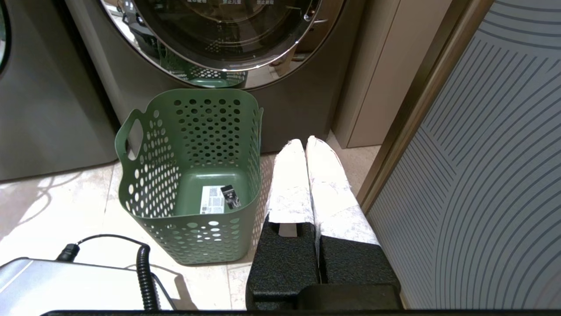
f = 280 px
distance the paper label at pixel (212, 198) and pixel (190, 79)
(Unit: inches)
14 inches
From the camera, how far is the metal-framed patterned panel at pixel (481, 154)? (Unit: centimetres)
It's about 40 centimetres away.
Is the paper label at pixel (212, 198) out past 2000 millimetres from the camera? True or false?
false
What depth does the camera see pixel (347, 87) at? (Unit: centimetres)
Somewhere near 93 centimetres.
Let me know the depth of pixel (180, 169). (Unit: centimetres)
Its depth is about 87 centimetres.
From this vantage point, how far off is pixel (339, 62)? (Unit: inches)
32 inches or so.
